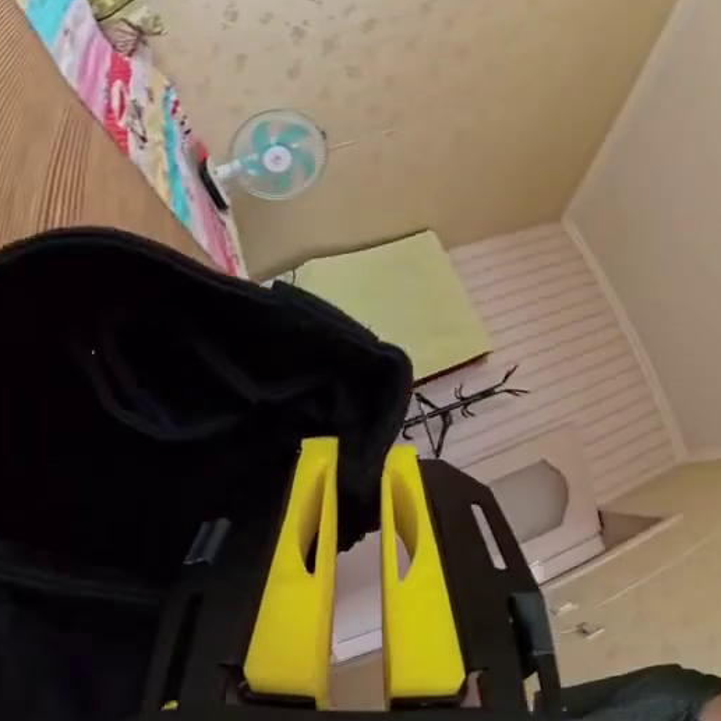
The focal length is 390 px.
- Which has more distance from the camera: point (x=360, y=154) or point (x=406, y=306)?
- point (x=406, y=306)
- Estimate how far from the lens point (x=209, y=128) is. In centimeters, please.
- 178 cm
- Please tell me the depth of point (x=398, y=170) as seen from the camera. In centimeters, please.
- 254 cm
- What depth would a depth sensor at the camera report for point (x=587, y=142) (centimeters)?
- 264 cm
- What's the depth of point (x=639, y=244) in this frame (centimeters)?
- 270 cm
- What's the range from the camera to point (x=635, y=275) (centimeters)?
- 288 cm
